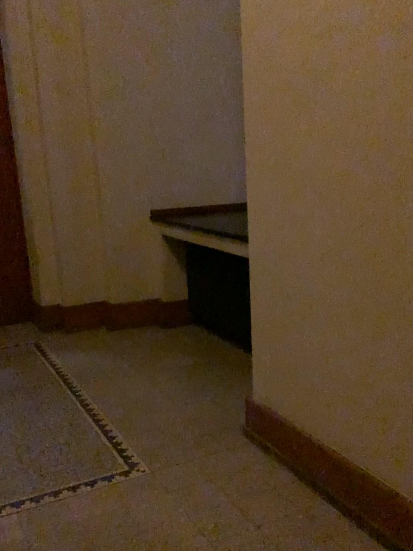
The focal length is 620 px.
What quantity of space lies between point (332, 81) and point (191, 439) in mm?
1830

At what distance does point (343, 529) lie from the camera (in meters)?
2.30

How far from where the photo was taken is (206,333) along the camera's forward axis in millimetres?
4753

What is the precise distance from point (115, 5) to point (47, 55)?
2.03 ft

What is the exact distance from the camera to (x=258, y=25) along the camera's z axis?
8.51 feet

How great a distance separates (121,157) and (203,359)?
1.77 metres

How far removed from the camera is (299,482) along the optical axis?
2644 millimetres

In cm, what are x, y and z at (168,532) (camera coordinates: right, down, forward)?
(-15, 98, 235)

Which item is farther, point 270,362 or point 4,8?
point 4,8

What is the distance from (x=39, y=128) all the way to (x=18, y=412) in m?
2.30

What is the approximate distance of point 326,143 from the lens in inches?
90.2

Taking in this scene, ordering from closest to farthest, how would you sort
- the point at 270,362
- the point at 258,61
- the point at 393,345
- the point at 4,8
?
1. the point at 393,345
2. the point at 258,61
3. the point at 270,362
4. the point at 4,8

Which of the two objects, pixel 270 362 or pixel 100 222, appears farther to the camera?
pixel 100 222

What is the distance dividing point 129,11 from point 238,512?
3768 mm

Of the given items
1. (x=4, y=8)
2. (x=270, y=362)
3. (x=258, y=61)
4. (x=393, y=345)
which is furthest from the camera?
(x=4, y=8)

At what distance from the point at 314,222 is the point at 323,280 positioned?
0.23 metres

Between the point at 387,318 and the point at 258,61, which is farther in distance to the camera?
the point at 258,61

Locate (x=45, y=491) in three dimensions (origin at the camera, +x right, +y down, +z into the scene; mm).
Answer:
(-699, 936, 2680)

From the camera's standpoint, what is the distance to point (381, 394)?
2188 millimetres

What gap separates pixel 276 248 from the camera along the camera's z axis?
107 inches

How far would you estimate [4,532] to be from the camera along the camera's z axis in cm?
240

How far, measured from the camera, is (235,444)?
3.04m

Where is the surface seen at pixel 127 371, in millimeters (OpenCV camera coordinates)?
(-524, 634, 4102)
